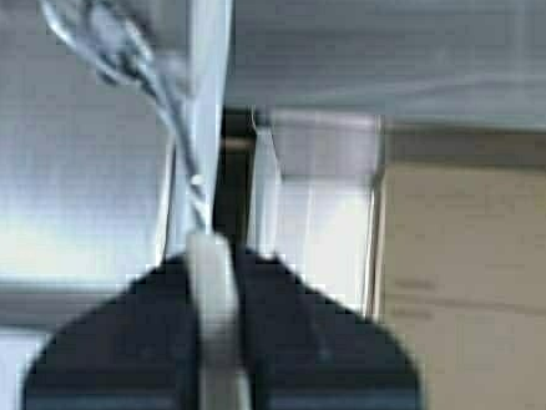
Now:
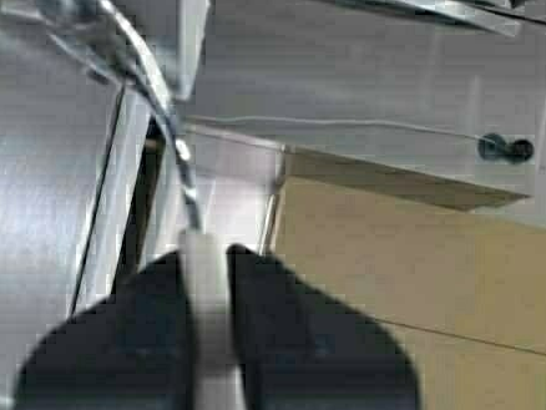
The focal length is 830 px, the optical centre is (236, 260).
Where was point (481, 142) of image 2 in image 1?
out of view
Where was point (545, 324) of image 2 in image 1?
out of view
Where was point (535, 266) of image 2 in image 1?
out of view
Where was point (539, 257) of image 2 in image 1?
out of view
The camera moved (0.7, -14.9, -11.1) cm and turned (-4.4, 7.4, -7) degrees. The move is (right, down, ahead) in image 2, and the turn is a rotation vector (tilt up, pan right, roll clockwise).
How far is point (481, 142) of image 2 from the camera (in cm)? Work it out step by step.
Same point in image 1: out of view, so can't triangulate
Depth ≈ 193.0 cm
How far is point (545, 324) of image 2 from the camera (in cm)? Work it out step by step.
Same point in image 1: out of view, so can't triangulate
Depth ≈ 228.2 cm
